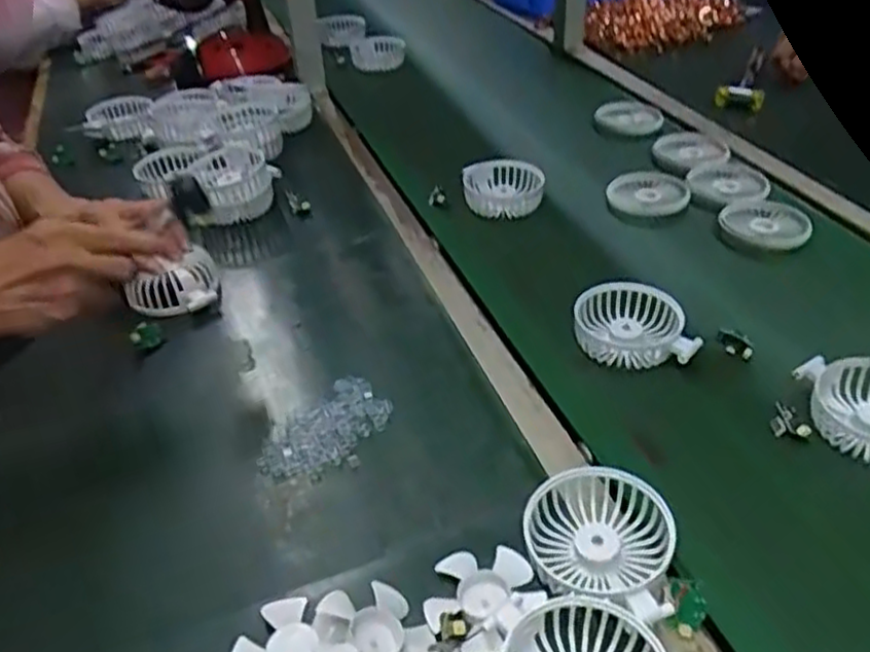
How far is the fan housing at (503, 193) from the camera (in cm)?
86.5
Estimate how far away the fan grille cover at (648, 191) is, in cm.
86.2
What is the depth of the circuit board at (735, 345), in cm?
62.8
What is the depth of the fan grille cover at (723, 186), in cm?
86.5
